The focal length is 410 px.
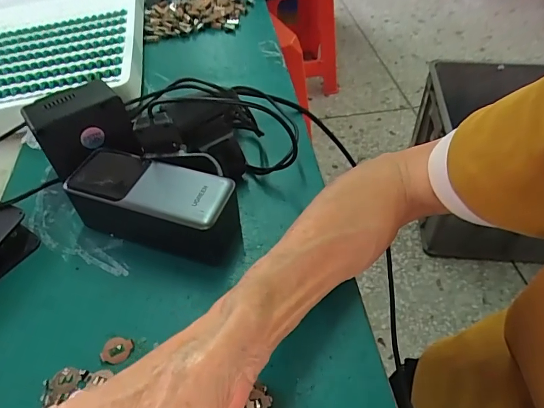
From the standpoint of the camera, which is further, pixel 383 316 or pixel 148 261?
pixel 383 316

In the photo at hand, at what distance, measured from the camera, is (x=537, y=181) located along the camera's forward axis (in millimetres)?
225

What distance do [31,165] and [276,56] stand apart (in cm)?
32.1

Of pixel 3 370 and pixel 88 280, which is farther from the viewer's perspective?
pixel 88 280

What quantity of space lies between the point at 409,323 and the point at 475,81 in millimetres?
759

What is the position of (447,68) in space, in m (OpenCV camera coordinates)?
(0.540, -0.417, 1.248)

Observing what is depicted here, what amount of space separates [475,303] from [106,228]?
1.082 m

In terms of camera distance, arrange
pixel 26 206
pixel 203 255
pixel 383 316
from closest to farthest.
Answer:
pixel 203 255 → pixel 26 206 → pixel 383 316

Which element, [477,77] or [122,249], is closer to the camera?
[122,249]

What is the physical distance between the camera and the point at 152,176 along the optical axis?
0.325 meters

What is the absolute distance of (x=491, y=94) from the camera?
4.094 ft

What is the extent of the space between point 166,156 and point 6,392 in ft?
0.650

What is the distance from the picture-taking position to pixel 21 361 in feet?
0.900

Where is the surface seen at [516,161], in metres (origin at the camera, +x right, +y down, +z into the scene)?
(0.139, -0.024, 0.231)

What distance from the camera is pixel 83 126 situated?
34.8cm

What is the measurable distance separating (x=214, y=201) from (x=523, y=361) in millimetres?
256

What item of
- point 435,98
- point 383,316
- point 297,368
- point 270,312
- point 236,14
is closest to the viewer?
point 270,312

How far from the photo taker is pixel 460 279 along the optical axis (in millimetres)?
1177

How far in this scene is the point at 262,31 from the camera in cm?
56.8

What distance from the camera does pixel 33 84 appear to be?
1.482 ft

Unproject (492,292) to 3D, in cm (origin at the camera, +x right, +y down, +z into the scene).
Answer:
(62.2, 25.1, 114.3)

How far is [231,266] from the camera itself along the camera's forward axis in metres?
0.323

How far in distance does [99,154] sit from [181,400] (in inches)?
9.39
